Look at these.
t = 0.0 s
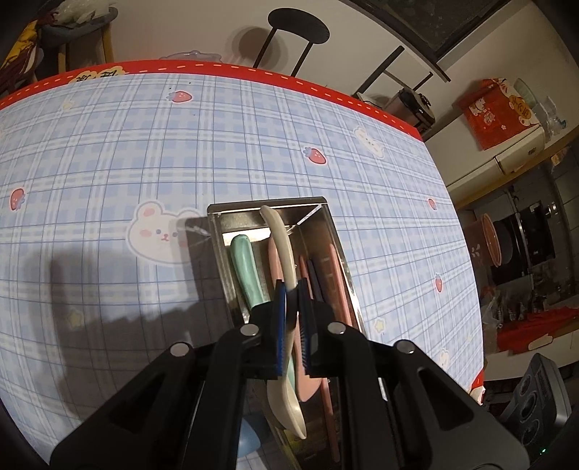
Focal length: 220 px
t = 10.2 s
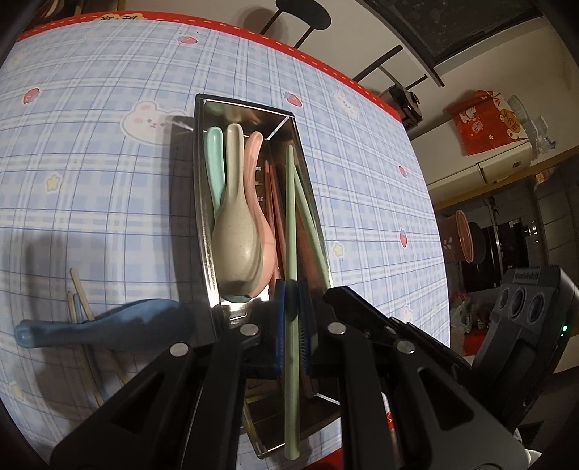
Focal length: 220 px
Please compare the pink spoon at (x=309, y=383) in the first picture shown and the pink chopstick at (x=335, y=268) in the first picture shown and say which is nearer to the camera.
The pink spoon is nearer the lens.

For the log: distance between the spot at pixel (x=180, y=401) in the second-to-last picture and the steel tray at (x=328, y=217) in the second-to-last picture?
Around 162 mm.

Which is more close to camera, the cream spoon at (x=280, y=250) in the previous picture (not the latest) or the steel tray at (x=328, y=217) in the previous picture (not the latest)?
Looks like the cream spoon.

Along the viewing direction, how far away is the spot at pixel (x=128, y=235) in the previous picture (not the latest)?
Approximately 142 mm.

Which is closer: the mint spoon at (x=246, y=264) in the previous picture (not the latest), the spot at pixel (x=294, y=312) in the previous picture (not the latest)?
That's the spot at pixel (x=294, y=312) in the previous picture (not the latest).

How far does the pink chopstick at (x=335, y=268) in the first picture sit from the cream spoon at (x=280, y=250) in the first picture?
roughly 67 mm

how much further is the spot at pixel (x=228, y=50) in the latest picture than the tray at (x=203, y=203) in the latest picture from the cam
The gap is 101 mm.

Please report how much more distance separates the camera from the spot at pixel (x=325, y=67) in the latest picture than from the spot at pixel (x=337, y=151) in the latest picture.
About 75 mm further away.

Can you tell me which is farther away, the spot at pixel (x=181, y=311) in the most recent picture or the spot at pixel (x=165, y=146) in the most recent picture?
The more distant is the spot at pixel (x=165, y=146) in the most recent picture.

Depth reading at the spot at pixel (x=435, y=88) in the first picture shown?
Approximately 1087 mm.

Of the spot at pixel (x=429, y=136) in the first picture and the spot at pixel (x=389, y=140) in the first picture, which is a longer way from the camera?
The spot at pixel (x=429, y=136) in the first picture lies farther out.

